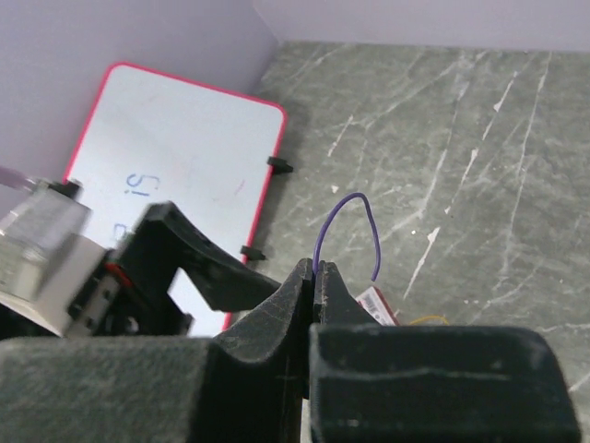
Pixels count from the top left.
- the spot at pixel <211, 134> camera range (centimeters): 66
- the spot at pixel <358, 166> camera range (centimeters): 60
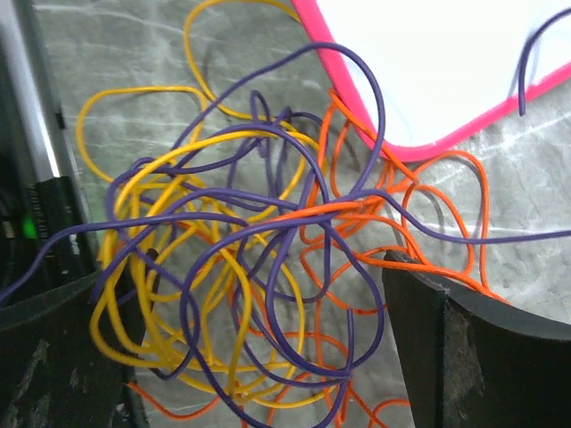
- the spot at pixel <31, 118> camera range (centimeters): 17
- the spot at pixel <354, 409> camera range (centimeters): 16
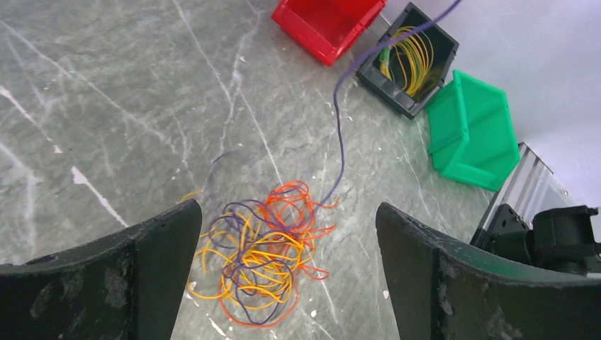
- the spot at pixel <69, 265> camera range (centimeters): 7
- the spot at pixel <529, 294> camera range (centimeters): 5
